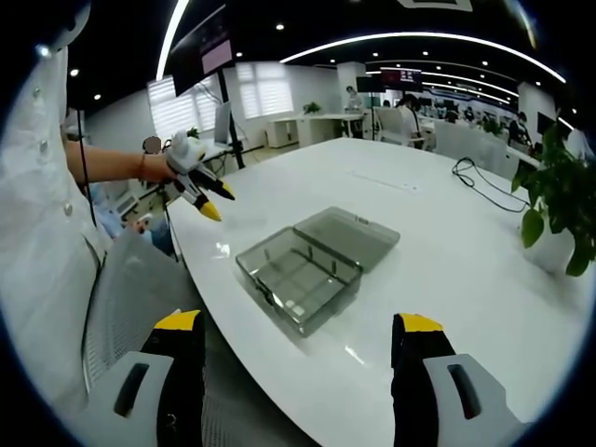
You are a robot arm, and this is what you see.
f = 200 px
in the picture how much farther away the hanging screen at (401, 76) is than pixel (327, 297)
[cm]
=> 150.8
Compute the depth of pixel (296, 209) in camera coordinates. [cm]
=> 49.6
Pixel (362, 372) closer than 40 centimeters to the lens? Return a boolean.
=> True
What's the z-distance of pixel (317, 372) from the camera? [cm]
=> 18.1
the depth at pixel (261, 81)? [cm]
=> 432.3
